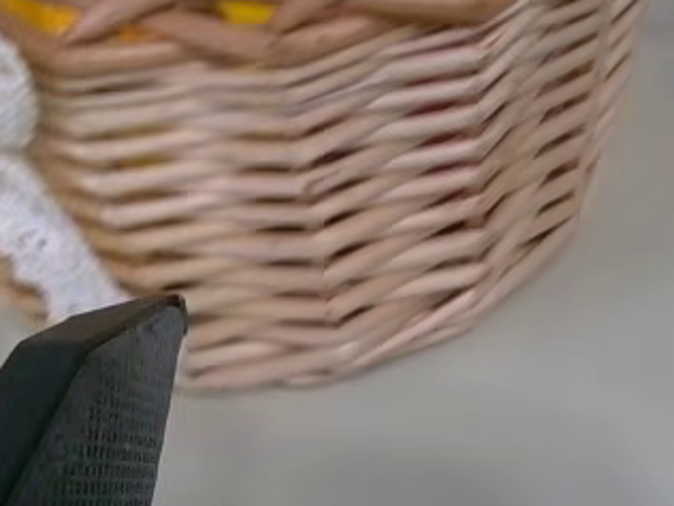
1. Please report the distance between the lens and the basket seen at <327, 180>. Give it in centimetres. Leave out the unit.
15.7
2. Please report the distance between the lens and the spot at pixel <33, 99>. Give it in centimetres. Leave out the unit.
13.8
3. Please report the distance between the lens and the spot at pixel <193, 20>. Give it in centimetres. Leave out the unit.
13.3
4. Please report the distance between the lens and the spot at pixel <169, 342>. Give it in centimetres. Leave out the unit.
10.1
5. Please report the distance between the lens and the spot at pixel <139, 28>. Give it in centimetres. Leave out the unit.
13.5
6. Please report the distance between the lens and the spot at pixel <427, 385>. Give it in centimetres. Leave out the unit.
19.5
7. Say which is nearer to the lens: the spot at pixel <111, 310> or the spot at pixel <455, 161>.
spot at pixel <111, 310>
